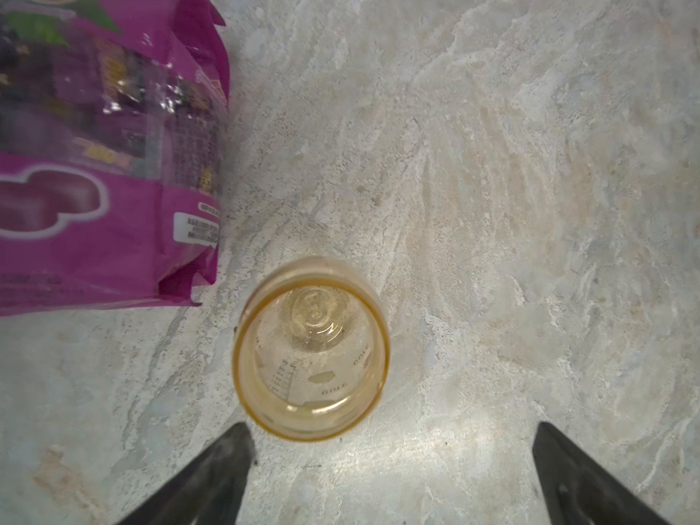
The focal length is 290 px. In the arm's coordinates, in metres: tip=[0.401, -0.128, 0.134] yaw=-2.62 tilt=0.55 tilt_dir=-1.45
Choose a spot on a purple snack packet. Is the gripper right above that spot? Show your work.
Purple snack packet: at (94, 182)
Going straight down, the gripper lands at: (355, 348)
Offset right in the image ≈ -0.113 m
Offset up in the image ≈ 0.084 m
Image right, in the arm's axes = (cos(yaw), sin(yaw)) = (cos(-2.62), sin(-2.62)) = (-0.867, -0.498)
Image up, in the arm's axes = (-sin(yaw), cos(yaw)) = (0.498, -0.867)
Move = offset right · image right + offset up · image up = -0.113 · (-0.867, -0.498) + 0.084 · (0.498, -0.867) = (0.140, -0.017) m
Goal = tip + move = (0.401, -0.128) + (0.140, -0.017) = (0.541, -0.145) m
Distance to move = √(0.140² + (-0.017)²) = 0.141 m
Lined up (within 0.02 m)? 0.141 ≥ 0.02, so no
